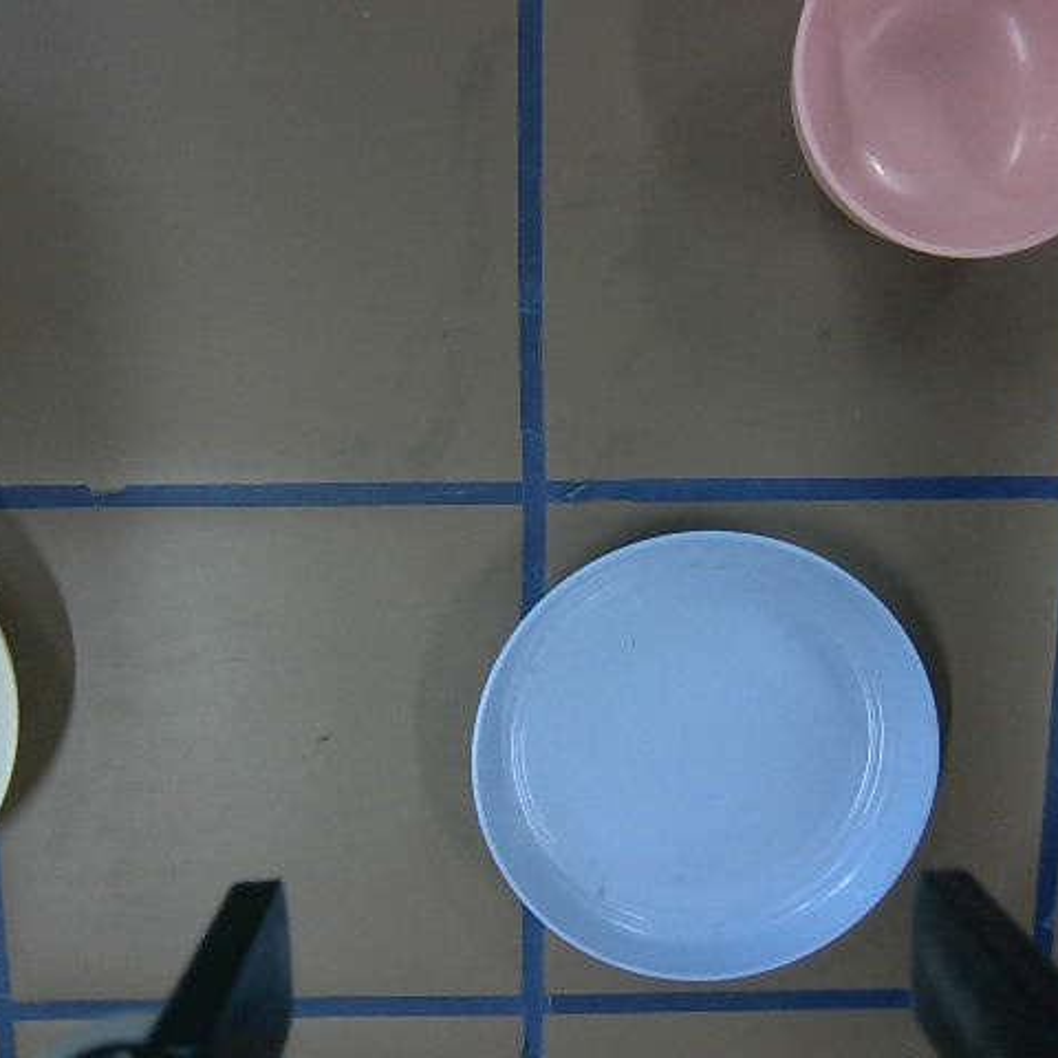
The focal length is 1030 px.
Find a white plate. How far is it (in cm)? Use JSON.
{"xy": [706, 728], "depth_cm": 45.7}
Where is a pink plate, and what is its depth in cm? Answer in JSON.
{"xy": [966, 126], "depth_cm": 41.6}
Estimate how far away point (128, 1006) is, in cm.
47.3
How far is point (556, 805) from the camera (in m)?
0.458
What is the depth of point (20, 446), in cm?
43.9
